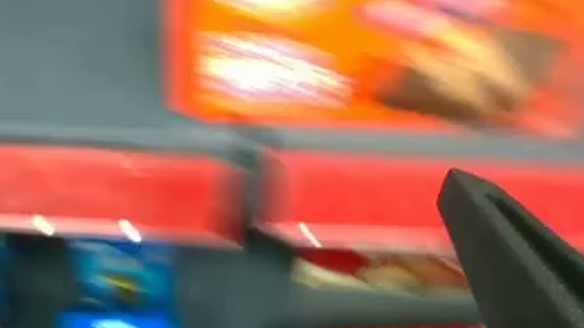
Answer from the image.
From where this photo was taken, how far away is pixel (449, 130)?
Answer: 30.8 centimeters
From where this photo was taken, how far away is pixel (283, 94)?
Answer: 28.6 centimeters
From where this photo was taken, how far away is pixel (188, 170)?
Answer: 28.3 centimeters
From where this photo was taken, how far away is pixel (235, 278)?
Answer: 71.0 centimeters
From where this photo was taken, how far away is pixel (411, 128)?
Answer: 30.5 centimeters
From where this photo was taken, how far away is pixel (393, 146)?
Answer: 29.9 centimeters
